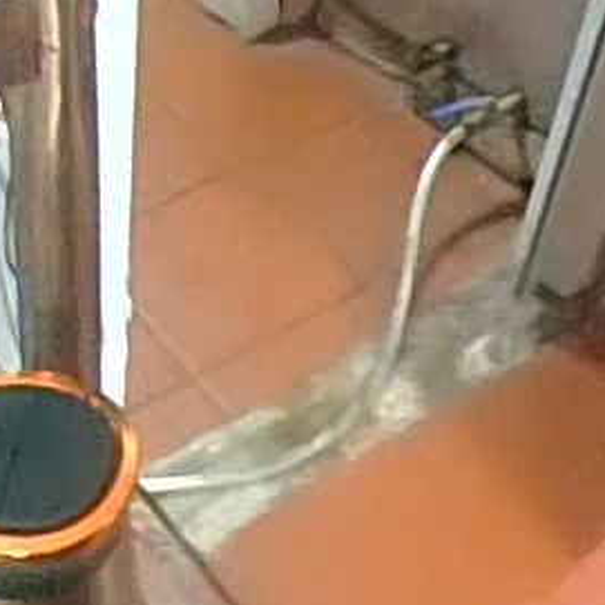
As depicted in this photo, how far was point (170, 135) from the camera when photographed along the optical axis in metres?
2.048

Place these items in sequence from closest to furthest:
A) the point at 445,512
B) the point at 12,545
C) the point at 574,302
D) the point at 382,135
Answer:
the point at 12,545 < the point at 445,512 < the point at 574,302 < the point at 382,135

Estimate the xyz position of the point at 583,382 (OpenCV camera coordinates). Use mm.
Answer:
(376, 107, 1901)

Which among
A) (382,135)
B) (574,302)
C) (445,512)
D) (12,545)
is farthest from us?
(382,135)

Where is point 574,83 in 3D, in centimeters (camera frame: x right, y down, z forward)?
(33.7, -27.2, 174.7)

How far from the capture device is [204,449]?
1665mm

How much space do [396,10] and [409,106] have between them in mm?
172

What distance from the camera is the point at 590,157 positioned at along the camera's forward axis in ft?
5.871

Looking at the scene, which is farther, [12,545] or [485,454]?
[485,454]

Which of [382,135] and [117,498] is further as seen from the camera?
[382,135]

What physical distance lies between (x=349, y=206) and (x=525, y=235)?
30.0 cm

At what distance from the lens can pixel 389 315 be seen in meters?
1.934

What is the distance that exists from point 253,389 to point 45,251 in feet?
4.160

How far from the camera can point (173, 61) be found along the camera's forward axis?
7.176ft

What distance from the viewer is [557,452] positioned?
1.826 m

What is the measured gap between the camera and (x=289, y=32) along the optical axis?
2.338m

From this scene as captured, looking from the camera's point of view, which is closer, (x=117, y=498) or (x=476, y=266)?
(x=117, y=498)

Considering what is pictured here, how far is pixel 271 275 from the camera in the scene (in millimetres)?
1928

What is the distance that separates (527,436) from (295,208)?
0.481 meters

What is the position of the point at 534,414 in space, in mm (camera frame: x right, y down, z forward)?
(303, 146, 1850)

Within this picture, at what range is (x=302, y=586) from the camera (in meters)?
1.597

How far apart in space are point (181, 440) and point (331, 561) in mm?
260

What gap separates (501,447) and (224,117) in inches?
26.78
